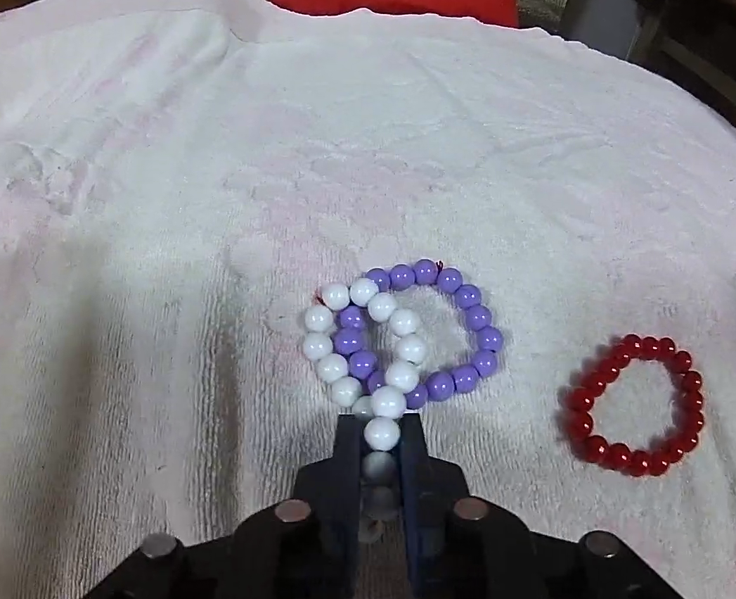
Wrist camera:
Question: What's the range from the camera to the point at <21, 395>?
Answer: Approximately 12 centimeters

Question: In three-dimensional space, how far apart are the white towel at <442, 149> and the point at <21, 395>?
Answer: Approximately 23 centimeters

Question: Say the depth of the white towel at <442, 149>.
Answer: Approximately 22 centimeters

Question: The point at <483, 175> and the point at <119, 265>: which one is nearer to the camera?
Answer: The point at <119, 265>

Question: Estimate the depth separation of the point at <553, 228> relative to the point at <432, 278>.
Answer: Approximately 3 centimeters

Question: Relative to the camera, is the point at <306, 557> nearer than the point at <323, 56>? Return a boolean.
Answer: True

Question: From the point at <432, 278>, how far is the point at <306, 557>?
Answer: Approximately 11 centimeters

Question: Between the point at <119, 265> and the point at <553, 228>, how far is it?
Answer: Approximately 19 centimeters

